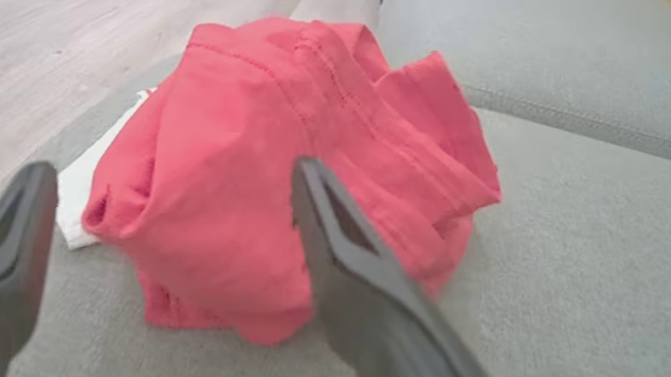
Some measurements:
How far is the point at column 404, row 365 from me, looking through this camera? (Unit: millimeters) 75 millimeters
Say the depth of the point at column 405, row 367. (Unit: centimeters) 7.5 centimeters
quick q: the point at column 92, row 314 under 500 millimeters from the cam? Yes
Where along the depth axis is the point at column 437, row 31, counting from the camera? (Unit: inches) 33.7 inches
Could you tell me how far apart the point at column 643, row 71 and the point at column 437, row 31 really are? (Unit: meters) 0.246 meters
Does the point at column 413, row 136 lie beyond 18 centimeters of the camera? Yes
